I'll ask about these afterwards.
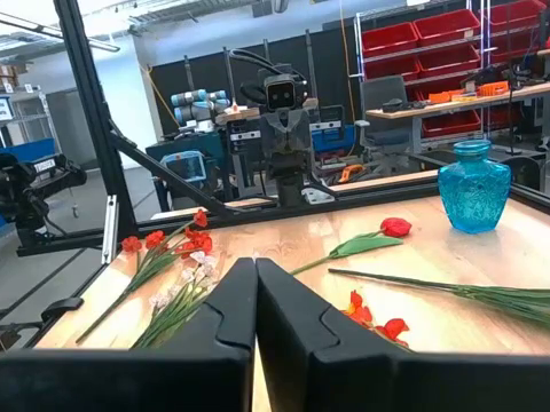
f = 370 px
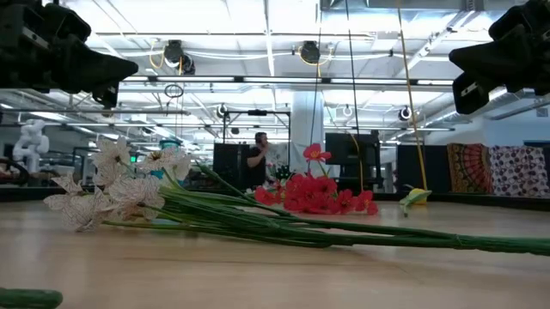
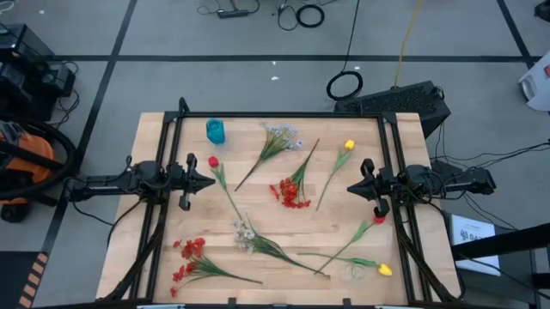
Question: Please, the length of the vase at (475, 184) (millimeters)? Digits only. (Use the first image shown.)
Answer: 134

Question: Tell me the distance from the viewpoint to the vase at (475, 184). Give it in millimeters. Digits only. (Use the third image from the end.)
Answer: 505

